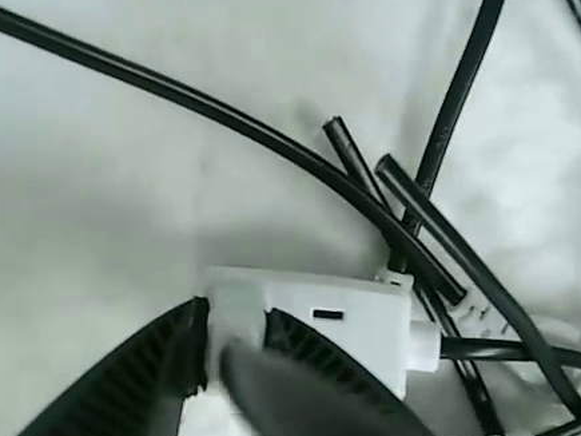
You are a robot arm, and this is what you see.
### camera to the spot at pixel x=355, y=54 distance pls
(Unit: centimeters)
16.2

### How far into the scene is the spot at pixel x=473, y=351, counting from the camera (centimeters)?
16.2

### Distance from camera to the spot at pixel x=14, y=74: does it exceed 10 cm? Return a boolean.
True

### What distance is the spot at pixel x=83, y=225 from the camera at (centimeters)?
15.7

